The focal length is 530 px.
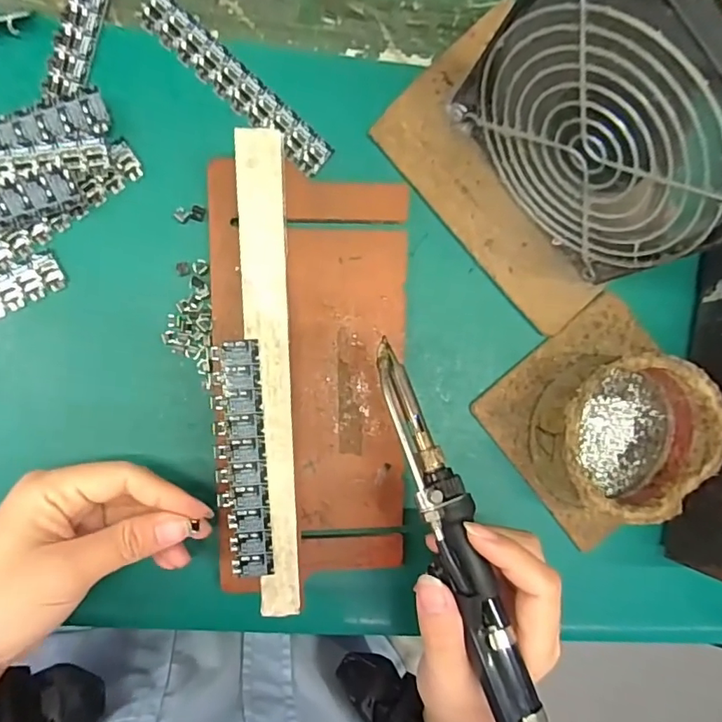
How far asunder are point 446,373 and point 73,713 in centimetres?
25.3

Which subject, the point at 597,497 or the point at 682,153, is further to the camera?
the point at 597,497

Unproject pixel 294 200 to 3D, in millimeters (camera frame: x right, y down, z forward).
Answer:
(-35, -77, 280)

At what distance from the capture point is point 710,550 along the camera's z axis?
0.285 m

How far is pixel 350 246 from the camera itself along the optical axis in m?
0.287

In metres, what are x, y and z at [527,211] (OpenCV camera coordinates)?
(0.084, -0.073, 0.304)

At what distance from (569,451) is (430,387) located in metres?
0.076

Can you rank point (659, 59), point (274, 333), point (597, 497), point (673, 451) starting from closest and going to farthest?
point (659, 59) → point (274, 333) → point (597, 497) → point (673, 451)

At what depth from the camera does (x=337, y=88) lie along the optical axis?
29.6 centimetres

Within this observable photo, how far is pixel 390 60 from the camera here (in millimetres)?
304

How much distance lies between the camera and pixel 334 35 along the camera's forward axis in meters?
0.298

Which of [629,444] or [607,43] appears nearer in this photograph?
[607,43]

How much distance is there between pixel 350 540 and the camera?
278 mm

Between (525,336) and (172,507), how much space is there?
0.674ft

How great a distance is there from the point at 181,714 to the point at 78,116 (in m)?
0.289

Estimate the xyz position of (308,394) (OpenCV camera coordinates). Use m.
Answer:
(-0.028, 0.019, 0.277)

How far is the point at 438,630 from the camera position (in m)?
0.223

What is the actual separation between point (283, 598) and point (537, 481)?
0.157m

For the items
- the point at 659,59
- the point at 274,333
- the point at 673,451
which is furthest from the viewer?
the point at 673,451

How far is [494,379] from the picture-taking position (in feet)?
0.997

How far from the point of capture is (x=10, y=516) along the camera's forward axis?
0.201 m

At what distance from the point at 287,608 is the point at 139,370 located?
142mm

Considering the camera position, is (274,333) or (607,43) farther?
(274,333)
